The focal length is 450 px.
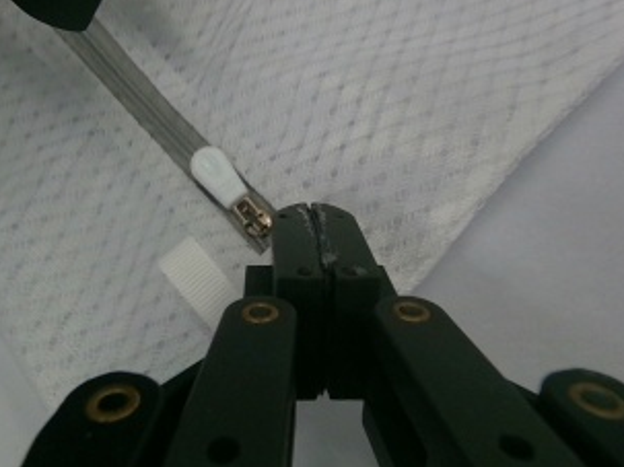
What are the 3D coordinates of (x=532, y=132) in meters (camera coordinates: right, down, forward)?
(0.058, -0.027, 0.122)

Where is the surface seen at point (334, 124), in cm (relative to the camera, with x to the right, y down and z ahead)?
(0.7, -3.3, 13.3)

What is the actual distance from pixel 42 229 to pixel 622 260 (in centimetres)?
15.3

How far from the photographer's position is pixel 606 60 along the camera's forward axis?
0.125 meters

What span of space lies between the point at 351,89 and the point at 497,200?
0.054 metres

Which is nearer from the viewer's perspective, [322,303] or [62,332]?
[322,303]

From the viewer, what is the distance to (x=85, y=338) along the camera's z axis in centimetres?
10.3

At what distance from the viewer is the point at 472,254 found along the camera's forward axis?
11.4 centimetres

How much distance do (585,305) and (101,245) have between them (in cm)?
12.1

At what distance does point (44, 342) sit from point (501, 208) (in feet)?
0.399

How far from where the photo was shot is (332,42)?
14.4cm

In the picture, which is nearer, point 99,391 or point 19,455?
point 99,391

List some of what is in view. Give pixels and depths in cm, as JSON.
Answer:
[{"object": "small white label", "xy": [190, 270], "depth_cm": 10.6}, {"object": "metal slider", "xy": [254, 217], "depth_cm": 11.2}]

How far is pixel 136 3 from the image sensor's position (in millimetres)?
165

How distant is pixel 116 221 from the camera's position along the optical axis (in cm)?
12.7

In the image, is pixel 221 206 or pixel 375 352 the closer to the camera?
pixel 375 352

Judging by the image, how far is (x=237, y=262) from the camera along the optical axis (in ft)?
0.344

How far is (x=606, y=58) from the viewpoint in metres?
0.126
